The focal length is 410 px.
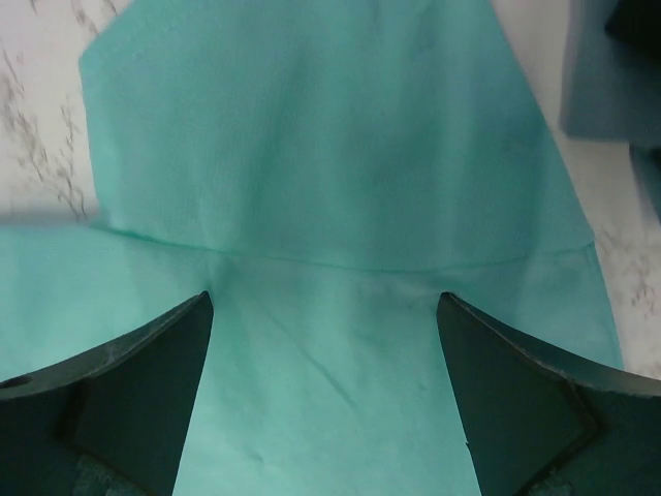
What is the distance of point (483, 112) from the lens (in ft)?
0.434

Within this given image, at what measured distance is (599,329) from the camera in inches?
5.81

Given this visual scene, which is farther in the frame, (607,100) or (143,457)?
(607,100)

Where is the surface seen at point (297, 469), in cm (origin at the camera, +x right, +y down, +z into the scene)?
(-1.4, 10.3, 18.6)

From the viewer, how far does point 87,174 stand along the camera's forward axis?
0.161 m

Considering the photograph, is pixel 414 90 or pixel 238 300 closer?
pixel 414 90

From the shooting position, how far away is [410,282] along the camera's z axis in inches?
6.03

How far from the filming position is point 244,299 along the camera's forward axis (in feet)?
0.543

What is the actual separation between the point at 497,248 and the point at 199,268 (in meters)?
0.115

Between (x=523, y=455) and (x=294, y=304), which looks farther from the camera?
(x=294, y=304)

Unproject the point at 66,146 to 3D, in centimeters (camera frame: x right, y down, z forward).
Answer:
(-10.4, -4.1, 15.9)

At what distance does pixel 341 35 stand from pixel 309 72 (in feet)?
0.052

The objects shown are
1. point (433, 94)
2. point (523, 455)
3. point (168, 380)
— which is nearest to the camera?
point (523, 455)

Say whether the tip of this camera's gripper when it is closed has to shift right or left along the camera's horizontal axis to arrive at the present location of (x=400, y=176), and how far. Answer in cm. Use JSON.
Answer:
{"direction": "right", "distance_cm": 2.7}

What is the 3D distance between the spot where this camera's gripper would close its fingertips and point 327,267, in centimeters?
1.6

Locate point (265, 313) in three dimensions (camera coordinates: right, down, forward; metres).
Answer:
(-0.026, 0.027, 0.166)

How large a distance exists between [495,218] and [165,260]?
0.129 metres

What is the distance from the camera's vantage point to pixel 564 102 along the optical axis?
5.04 inches

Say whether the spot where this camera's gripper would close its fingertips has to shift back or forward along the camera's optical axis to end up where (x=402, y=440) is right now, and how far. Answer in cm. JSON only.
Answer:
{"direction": "forward", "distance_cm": 2.5}

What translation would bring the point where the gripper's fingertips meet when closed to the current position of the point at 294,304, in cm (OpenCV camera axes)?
(-1.2, 0.2, 1.4)

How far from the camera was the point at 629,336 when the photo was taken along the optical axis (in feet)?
0.481

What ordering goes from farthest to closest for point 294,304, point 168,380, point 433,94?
point 294,304 → point 433,94 → point 168,380

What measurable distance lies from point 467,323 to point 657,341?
84 mm

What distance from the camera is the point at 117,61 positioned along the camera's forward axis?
146mm

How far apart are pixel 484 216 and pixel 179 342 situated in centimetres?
10.9

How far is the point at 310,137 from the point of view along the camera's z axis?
14.4cm

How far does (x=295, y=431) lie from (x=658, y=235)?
0.160m
